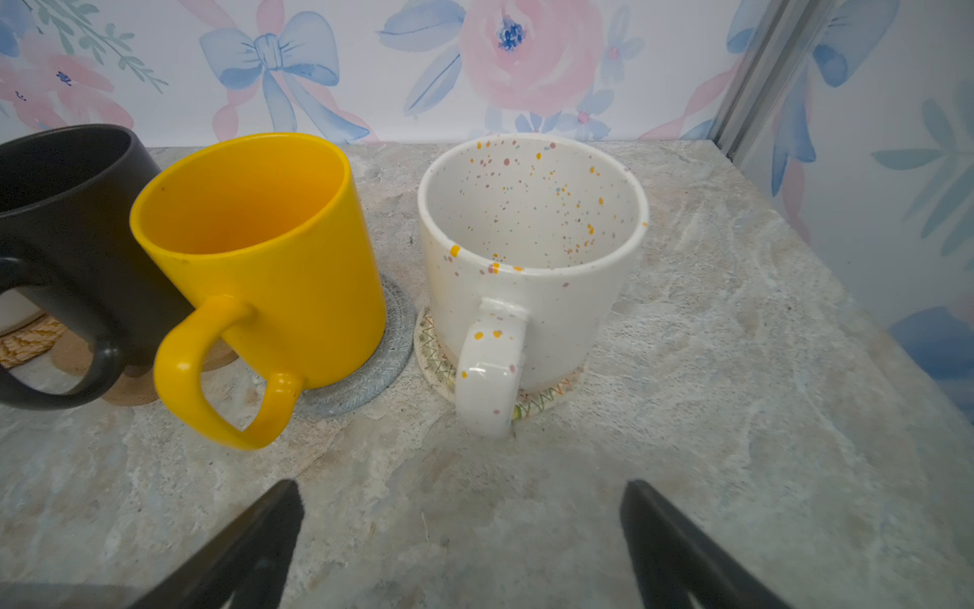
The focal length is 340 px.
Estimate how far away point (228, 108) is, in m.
0.399
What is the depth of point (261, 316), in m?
0.131
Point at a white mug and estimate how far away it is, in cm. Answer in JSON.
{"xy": [532, 208], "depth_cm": 18.5}
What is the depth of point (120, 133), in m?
0.178
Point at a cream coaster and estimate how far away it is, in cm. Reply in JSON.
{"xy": [438, 369], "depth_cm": 19.5}
